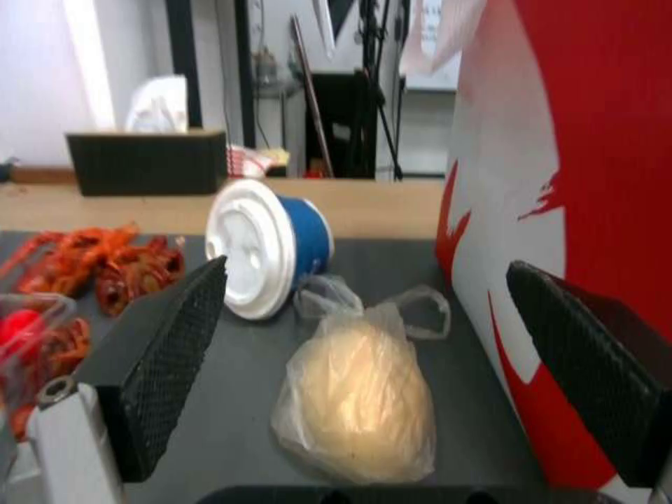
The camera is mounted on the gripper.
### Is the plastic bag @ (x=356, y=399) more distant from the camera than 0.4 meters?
No

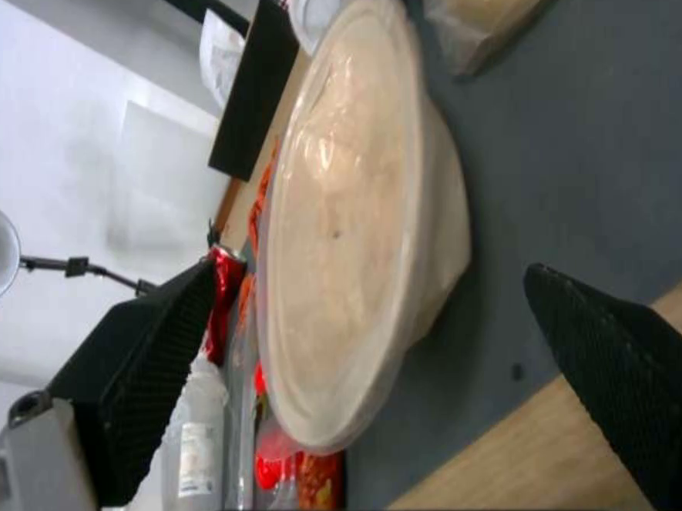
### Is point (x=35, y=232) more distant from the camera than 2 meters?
No

